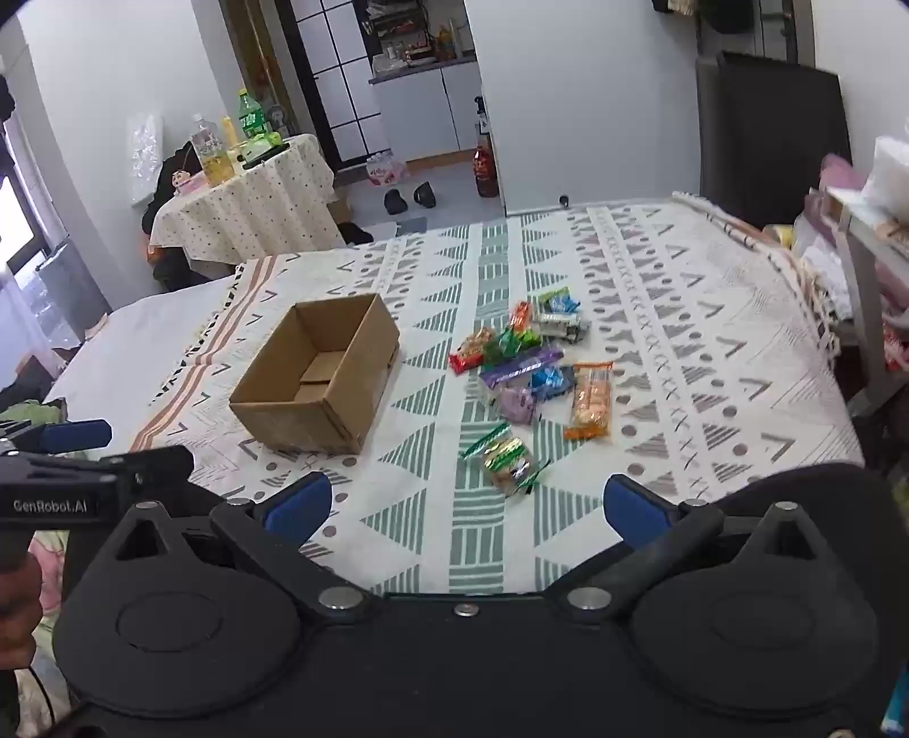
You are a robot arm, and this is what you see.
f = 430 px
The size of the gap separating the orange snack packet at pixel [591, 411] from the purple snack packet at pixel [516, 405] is 3.8 cm.
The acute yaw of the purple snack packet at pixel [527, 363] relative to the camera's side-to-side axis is 22°.
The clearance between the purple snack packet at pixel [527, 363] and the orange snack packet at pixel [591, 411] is 2.1 cm.
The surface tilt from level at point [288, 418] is 90°.
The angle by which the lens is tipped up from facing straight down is 49°.
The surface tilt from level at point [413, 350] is 0°.
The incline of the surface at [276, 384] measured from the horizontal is 88°.
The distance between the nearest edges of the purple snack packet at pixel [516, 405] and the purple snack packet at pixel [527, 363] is 1.6 cm.
